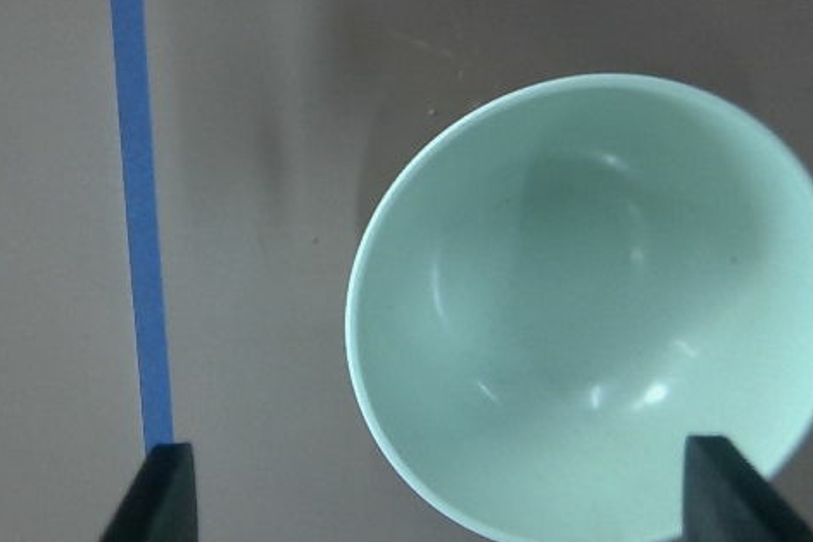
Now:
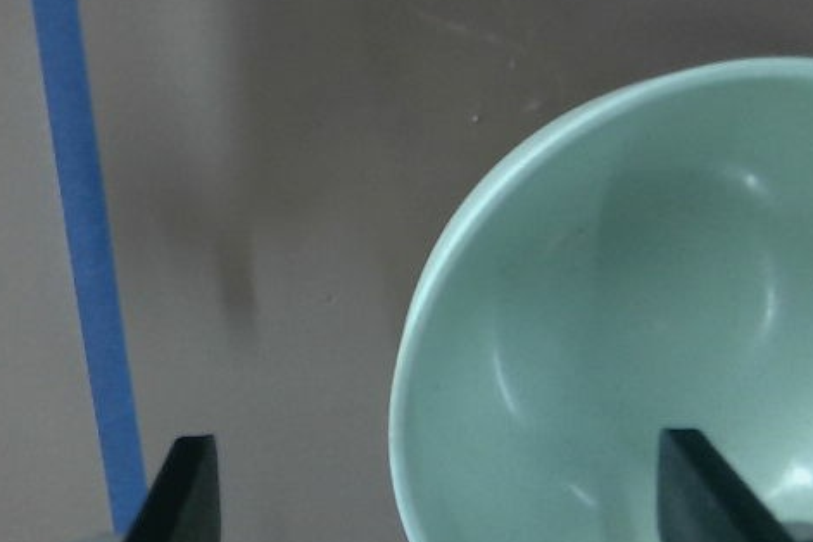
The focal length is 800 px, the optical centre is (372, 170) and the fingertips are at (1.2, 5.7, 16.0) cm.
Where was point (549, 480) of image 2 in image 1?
[476, 392]
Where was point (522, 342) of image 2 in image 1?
[458, 283]
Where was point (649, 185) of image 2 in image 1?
[549, 165]
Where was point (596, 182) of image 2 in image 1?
[506, 157]
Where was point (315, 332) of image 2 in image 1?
[304, 266]
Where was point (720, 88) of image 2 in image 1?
[590, 96]
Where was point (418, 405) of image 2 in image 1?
[371, 320]
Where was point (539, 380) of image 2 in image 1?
[471, 314]
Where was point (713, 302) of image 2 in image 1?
[600, 260]
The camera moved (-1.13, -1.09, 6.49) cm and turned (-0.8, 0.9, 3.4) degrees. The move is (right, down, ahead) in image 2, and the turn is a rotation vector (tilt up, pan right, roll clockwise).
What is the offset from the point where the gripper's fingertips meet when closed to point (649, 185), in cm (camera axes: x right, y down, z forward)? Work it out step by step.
Match in image 1: (549, 165)
Lens distortion: small
With the camera's turn undone = (549, 165) rotated by (0.8, -0.9, -3.4) degrees = (535, 144)
Shift in x = 535 − 649 = -114 px
Pixels from centre = 535 − 372 = 163 px
Depth = (focal length × move right − pixels from centre × move ahead) ÷ shift = (800 × (-1.13) − 163 × 6.49) ÷ (-114) = (-904 − 1057.87) ÷ (-114) = -1961.87 ÷ (-114) = 17.2 cm
Right of the camera = (x − centre x) × depth ÷ focal length = (649 − 372) × 17.2 ÷ 800 = 6.0 cm
Down from the camera = (y − centre y) × depth ÷ focal length = (185 − 170) × 17.2 ÷ 800 = 0.3 cm
Offset = (right, down, depth) − fingertips = (6.0, 0.3, 17.2) − (1.2, 5.7, 16.0) = (4.8, -5.4, 1.2) cm
Between the fingers? no
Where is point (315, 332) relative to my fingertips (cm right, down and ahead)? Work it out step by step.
Match in image 1: (304, 266)
Lens distortion: small
With the camera's turn undone = (304, 266) rotated by (0.8, -0.9, -3.4) degrees = (297, 259)
Shift in y = 259 − 332 = -73 px
Pixels from centre = 259 − 170 = 89 px
Depth = (focal length × move down − pixels from centre × move ahead) ÷ shift = (800 × (-1.09) − 89 × 6.49) ÷ (-73) = (-872 − 577.61) ÷ (-73) = -1449.61 ÷ (-73) = 19.9 cm
Right of the camera = (x − centre x) × depth ÷ focal length = (315 − 372) × 19.9 ÷ 800 = -1.4 cm
Down from the camera = (y − centre y) × depth ÷ focal length = (332 − 170) × 19.9 ÷ 800 = 4.0 cm
Offset = (right, down, depth) − fingertips = (-1.4, 4.0, 19.9) − (1.2, 5.7, 16.0) = (-2.6, -1.7, 3.9) cm
Between the fingers? no
